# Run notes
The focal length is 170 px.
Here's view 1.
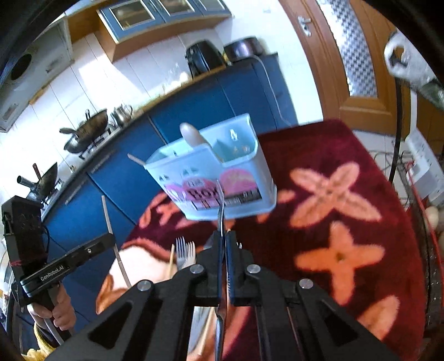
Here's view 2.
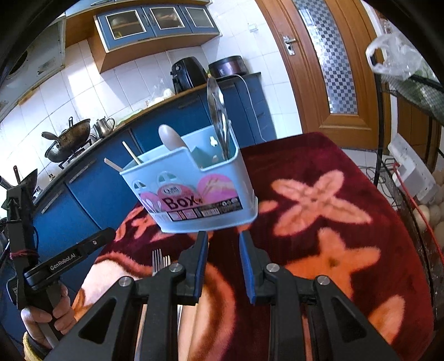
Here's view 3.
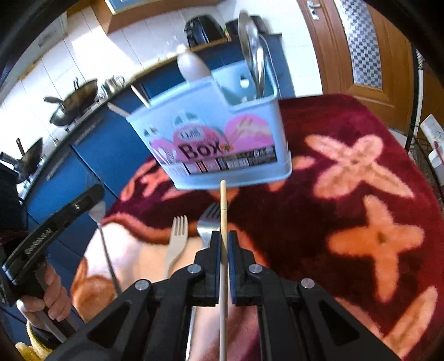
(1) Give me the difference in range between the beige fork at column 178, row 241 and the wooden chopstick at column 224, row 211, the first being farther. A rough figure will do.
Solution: 5 cm
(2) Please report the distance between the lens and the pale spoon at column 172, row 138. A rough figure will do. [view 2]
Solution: 19 cm
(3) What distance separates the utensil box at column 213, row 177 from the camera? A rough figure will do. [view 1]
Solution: 24 cm
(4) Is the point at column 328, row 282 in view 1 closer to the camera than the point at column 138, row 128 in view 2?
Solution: yes
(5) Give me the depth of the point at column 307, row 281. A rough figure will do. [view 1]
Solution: 6 cm
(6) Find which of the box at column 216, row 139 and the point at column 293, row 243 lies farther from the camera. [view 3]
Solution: the box at column 216, row 139
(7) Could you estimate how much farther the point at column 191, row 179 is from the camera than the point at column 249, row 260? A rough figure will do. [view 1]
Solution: 16 cm
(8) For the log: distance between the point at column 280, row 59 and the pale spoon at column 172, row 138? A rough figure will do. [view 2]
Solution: 146 cm
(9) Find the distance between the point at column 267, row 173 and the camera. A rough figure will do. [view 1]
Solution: 26 cm
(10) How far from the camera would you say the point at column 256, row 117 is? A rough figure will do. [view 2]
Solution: 132 cm
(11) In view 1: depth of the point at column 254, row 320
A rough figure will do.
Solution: 15 cm
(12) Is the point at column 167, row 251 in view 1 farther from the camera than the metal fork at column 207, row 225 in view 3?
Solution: yes
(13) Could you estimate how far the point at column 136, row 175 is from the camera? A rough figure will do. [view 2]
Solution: 23 cm
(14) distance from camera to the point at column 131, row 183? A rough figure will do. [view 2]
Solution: 25 cm
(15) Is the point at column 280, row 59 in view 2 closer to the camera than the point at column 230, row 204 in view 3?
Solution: no
